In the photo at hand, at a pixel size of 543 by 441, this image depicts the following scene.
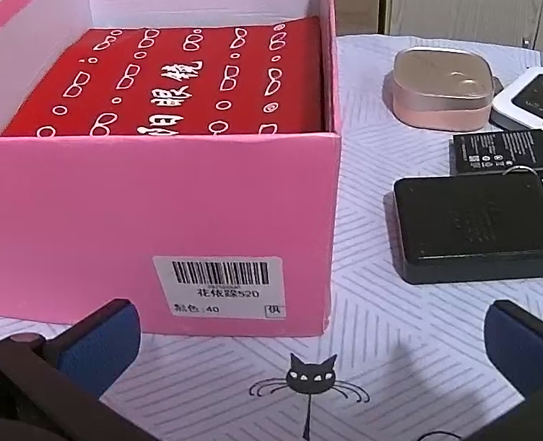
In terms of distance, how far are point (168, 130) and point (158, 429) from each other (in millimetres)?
179

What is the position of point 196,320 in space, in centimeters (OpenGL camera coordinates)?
(-3.4, -4.6, -24.0)

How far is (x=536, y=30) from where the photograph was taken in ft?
3.700

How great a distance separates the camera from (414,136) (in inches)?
14.22

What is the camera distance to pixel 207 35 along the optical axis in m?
0.409

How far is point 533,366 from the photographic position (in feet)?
0.352

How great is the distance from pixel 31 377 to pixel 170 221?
11.8 centimetres

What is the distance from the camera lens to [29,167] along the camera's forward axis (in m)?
0.183

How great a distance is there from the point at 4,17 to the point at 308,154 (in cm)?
24.9

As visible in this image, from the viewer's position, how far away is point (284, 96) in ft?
1.095

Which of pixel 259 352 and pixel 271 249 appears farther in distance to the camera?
pixel 259 352

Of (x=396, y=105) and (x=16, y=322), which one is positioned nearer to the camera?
(x=16, y=322)

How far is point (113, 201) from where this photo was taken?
19.2cm

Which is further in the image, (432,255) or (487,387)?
(432,255)

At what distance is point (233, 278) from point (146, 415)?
0.074 meters

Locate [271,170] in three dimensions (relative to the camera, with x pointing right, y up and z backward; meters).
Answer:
(0.000, 0.017, -0.178)

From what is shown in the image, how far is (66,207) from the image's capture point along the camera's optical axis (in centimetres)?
19.6
